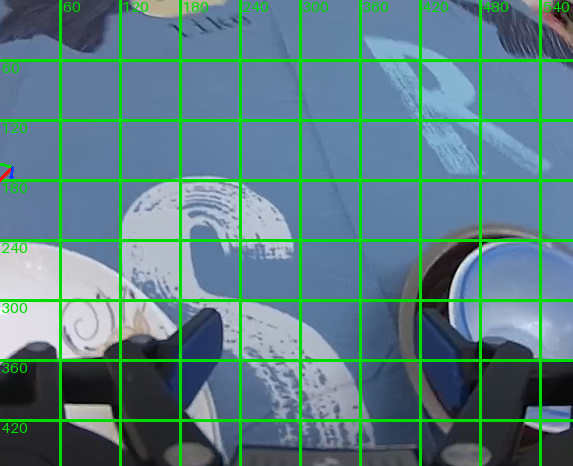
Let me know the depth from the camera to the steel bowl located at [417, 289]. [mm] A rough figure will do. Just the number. 221
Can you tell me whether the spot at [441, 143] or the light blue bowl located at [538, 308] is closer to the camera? light blue bowl located at [538, 308]
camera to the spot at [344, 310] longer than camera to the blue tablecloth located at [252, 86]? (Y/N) N
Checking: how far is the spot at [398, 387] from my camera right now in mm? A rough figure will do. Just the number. 235
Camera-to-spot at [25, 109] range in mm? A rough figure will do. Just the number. 331
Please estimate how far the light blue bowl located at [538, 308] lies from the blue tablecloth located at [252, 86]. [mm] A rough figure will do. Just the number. 278
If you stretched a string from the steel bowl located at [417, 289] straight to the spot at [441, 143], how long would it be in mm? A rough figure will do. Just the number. 188
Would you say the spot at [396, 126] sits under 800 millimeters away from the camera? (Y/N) Y
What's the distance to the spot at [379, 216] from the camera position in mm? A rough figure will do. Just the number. 308
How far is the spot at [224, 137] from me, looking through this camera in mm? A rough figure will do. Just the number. 338
